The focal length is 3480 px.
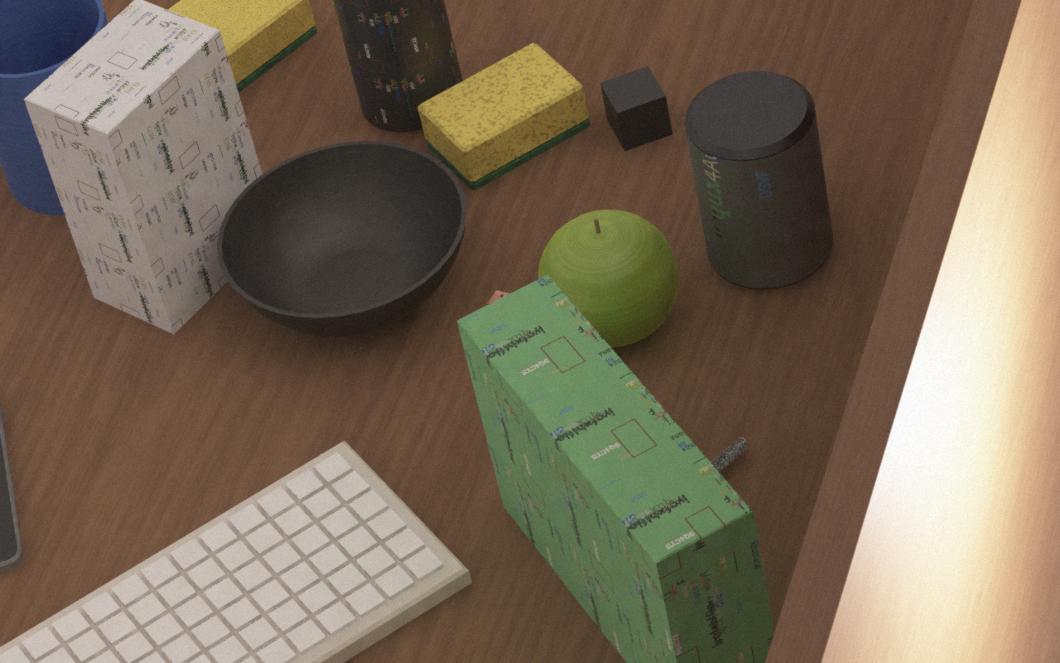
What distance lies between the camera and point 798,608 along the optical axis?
125.9 centimetres

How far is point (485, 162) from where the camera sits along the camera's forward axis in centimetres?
210.3

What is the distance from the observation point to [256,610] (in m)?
1.88

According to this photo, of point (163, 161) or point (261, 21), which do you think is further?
point (261, 21)

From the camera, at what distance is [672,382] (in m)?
1.97

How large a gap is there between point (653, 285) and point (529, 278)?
0.12m

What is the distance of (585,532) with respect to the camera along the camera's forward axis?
1782mm

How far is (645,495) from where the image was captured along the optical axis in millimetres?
1712

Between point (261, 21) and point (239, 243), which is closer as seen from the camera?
point (239, 243)

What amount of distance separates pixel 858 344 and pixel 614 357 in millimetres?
235

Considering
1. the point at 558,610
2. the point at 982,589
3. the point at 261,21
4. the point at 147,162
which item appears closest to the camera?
the point at 982,589

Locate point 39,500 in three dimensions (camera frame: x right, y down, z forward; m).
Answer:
(-0.281, 0.097, 1.988)

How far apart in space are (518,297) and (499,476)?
123 mm

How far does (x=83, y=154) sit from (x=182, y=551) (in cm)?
24.2

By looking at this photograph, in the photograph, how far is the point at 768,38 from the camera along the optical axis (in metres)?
2.17

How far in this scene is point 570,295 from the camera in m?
1.96

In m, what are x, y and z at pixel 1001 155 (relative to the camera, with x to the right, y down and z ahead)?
(0.199, -0.074, 1.466)
